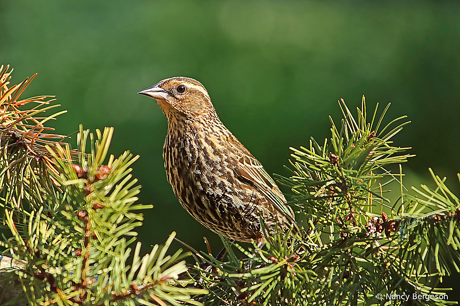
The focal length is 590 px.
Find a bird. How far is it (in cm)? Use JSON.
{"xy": [215, 166], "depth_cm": 33.5}
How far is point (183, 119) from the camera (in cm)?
36.5
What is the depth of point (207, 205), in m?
0.33
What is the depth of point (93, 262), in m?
0.22
